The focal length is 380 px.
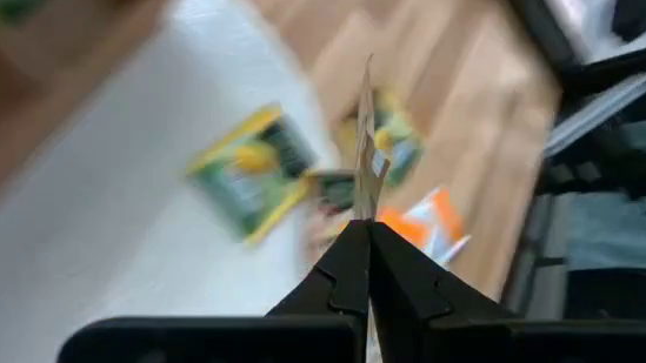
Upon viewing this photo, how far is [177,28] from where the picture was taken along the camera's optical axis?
0.242 m

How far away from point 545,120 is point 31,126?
547 mm

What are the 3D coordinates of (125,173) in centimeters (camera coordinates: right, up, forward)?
(-11.2, 0.5, 22.1)

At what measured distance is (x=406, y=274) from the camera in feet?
0.241

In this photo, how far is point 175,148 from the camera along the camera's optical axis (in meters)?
0.237

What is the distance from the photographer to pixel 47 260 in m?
0.199

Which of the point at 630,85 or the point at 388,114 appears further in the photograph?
the point at 630,85

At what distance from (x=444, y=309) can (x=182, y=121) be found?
8.54 inches

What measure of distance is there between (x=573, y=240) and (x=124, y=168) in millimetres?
2486

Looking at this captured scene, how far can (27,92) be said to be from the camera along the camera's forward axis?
0.637ft

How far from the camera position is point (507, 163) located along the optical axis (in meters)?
0.441

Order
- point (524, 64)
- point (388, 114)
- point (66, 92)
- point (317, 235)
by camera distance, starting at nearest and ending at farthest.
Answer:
point (66, 92) → point (317, 235) → point (388, 114) → point (524, 64)

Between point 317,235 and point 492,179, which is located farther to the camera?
point 492,179

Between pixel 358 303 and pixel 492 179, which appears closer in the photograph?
pixel 358 303

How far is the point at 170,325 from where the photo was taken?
0.115 feet

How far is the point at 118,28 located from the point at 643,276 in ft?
7.632

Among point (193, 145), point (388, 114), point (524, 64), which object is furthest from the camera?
point (524, 64)

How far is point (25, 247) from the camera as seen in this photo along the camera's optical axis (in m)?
0.194

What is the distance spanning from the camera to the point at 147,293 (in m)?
0.223

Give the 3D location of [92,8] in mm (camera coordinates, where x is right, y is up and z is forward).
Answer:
(-127, 96, 213)

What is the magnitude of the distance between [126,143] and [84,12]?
0.074 meters

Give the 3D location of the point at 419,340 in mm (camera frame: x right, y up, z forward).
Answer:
(16, -26, 62)

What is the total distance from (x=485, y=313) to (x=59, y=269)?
0.710 feet
